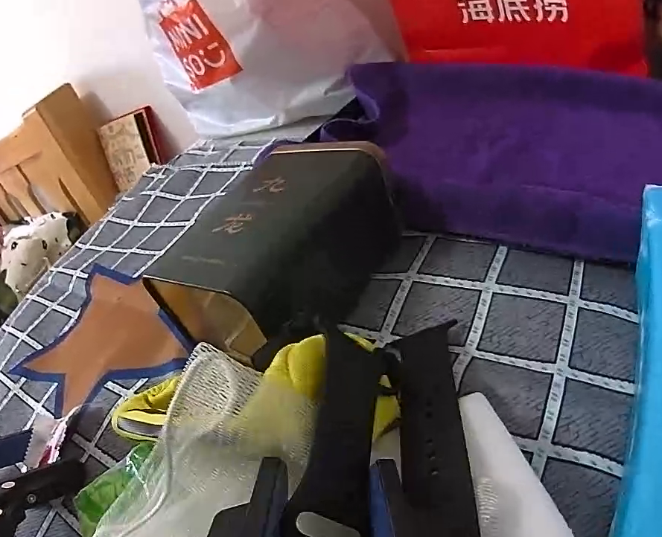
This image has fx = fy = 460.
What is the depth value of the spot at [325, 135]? Roughly 335 mm.
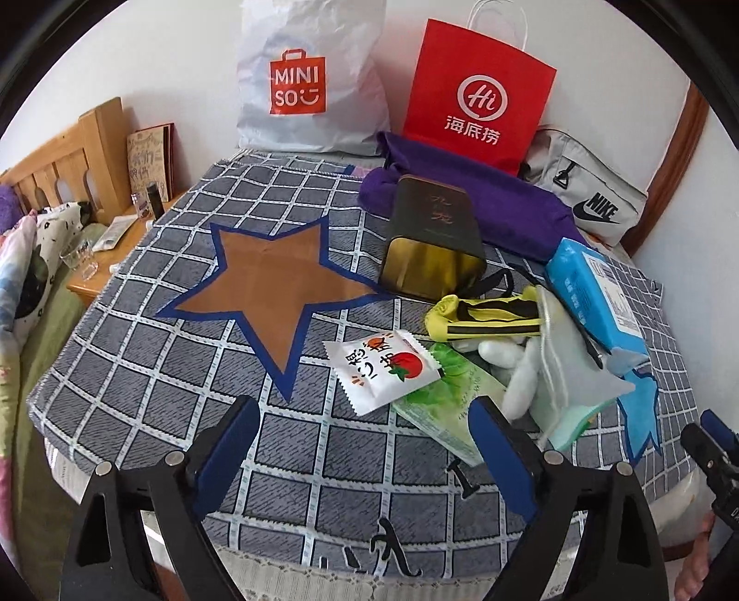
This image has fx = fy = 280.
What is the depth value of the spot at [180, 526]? Roughly 41 mm.
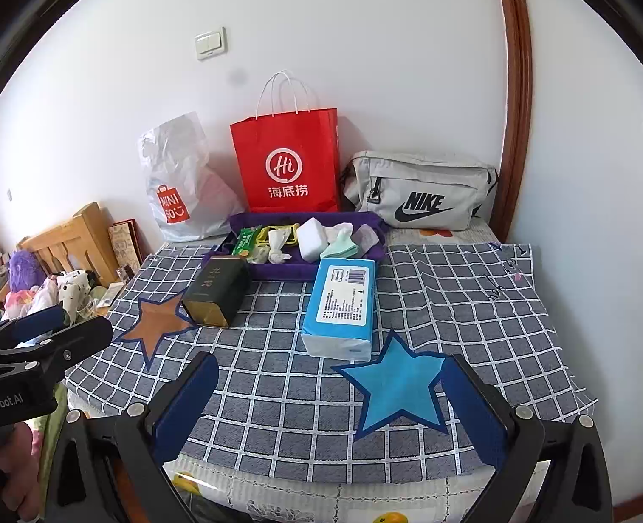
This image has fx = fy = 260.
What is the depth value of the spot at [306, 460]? Roughly 230 mm.
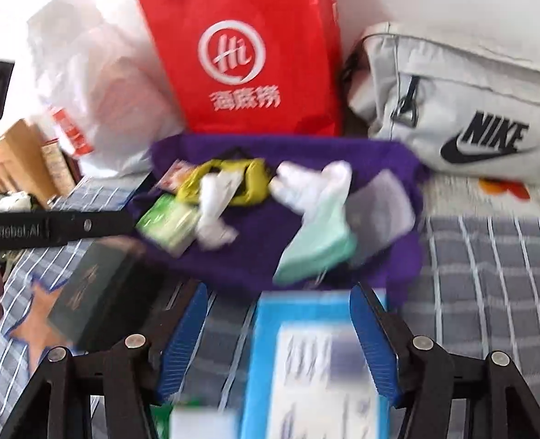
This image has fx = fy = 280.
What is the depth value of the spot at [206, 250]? Roughly 297 mm.
